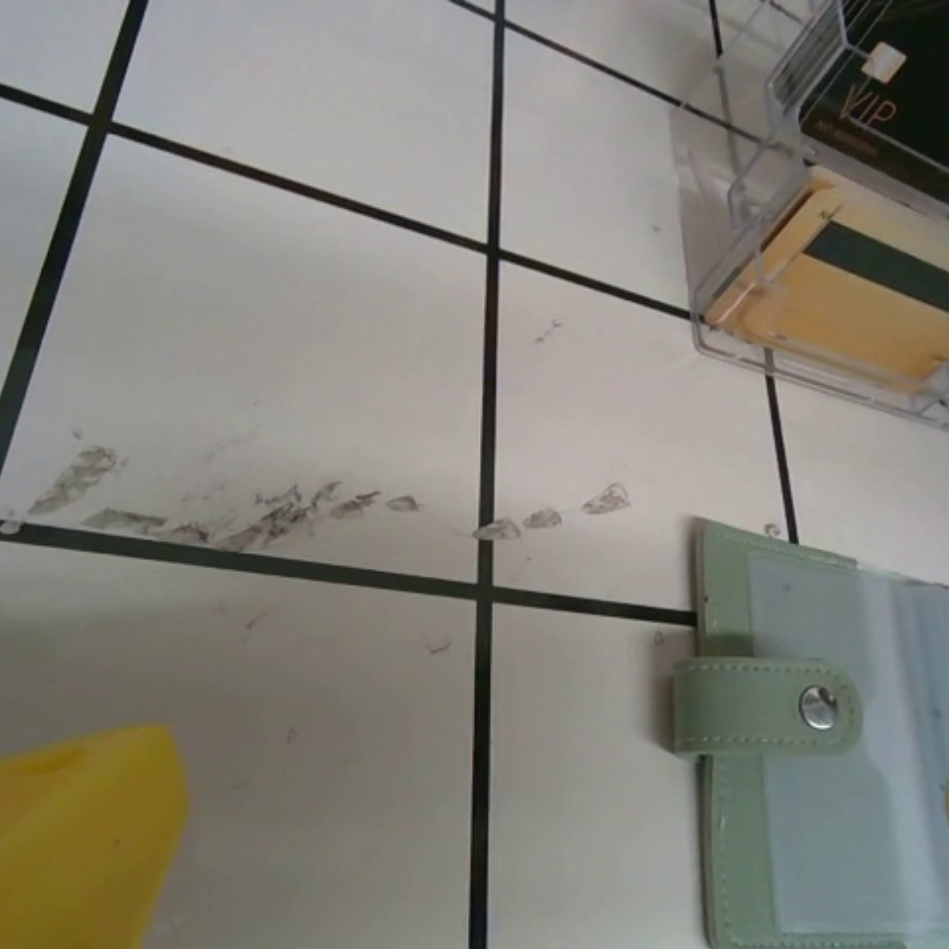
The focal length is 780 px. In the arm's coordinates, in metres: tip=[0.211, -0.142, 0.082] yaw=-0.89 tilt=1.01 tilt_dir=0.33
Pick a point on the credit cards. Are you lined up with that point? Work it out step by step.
Credit cards: pixel (896, 277)
Where the gripper would land, going straight down: (378, 801)
Offset right in the picture ≈ 0.131 m
Offset up in the picture ≈ 0.150 m
Picture right, in the arm's axes = (cos(yaw), sin(yaw)) = (cos(-0.89), sin(-0.89)) = (0.629, -0.777)
Picture up, in the arm's axes = (-sin(yaw), cos(yaw)) = (0.777, 0.629)
Move = offset right × picture right + offset up × picture up = 0.131 × (0.629, -0.777) + 0.150 × (0.777, 0.629) = (0.199, -0.007) m
Goal = tip + move = (0.211, -0.142) + (0.199, -0.007) = (0.410, -0.149) m
Length of the move = √(0.199² + (-0.007)²) = 0.199 m
Lined up (within 0.02 m)? 0.199 ≥ 0.02, so no
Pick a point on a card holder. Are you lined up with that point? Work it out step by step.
Card holder: pixel (876, 760)
Where the gripper would land, going straight down: (378, 801)
Offset right in the picture ≈ 0.132 m
Offset up in the picture ≈ 0.013 m
Picture right, in the arm's axes = (cos(yaw), sin(yaw)) = (cos(-0.89), sin(-0.89)) = (0.629, -0.777)
Picture up, in the arm's axes = (-sin(yaw), cos(yaw)) = (0.777, 0.629)
Move = offset right × picture right + offset up × picture up = 0.132 × (0.629, -0.777) + 0.013 × (0.777, 0.629) = (0.093, -0.094) m
Goal = tip + move = (0.211, -0.142) + (0.093, -0.094) = (0.304, -0.236) m
Length of the move = √(0.093² + (-0.094)²) = 0.132 m
Lined up (within 0.02 m)? 0.132 ≥ 0.02, so no
